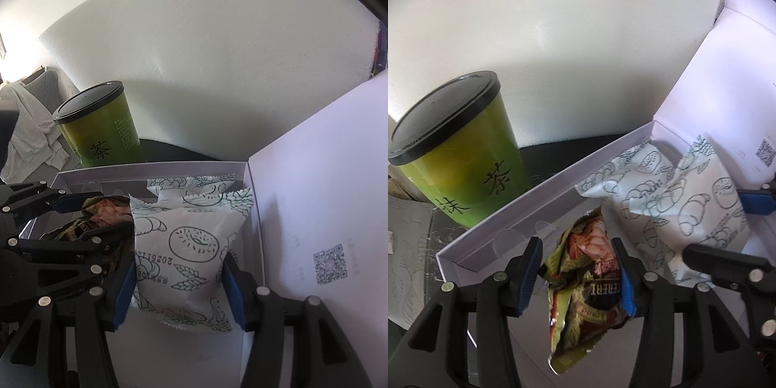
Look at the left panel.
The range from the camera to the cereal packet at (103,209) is 15.3 cm.
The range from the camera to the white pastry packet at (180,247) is 9.2 cm.
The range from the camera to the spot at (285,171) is 12.8 cm.
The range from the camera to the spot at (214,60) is 12.8 cm.
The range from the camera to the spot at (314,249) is 8.6 cm.
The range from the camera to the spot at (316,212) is 9.5 cm.
